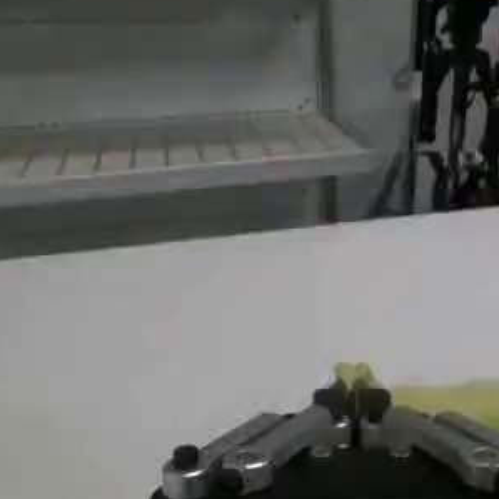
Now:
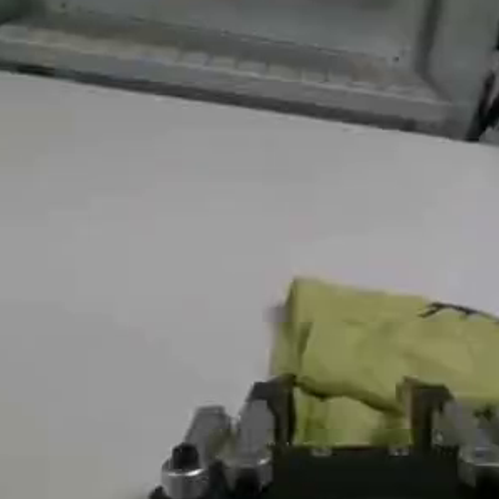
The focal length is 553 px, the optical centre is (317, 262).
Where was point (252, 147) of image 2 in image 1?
[188, 312]
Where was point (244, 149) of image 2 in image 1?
[178, 319]
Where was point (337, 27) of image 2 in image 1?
[229, 89]
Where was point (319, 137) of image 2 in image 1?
[265, 265]
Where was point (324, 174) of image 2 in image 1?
[293, 331]
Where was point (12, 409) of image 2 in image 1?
out of view
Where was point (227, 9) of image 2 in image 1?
[104, 96]
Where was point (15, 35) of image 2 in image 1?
out of view
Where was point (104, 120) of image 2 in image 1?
out of view
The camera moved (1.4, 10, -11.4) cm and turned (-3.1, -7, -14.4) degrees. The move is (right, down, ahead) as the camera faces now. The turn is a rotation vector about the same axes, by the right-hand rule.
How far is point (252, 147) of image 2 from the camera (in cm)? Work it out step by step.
Same point in image 1: (188, 312)
Lens distortion: small
With the camera's turn undone = (188, 312) rotated by (3.1, 7, 14.4) degrees = (253, 257)
Shift in y = 257 - 147 = 110 px
Pixels from centre = 257 - 262 = -5 px
Depth = (focal length * move down - pixels from centre * move ahead) / shift = (553 * 10 - (-5) * (-11.4)) / 110 = (5530 - 57) / 110 = 5473 / 110 = 49.8 cm
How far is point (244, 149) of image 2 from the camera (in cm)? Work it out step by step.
Same point in image 1: (178, 319)
Lens distortion: small
With the camera's turn undone = (178, 319) rotated by (3.1, 7, 14.4) degrees = (242, 261)
Shift in y = 261 - 149 = 112 px
Pixels from centre = 261 - 262 = -1 px
Depth = (focal length * move down - pixels from centre * move ahead) / shift = (553 * 10 - (-1) * (-11.4)) / 112 = (5530 - 11.4) / 112 = 5518.6 / 112 = 49.3 cm
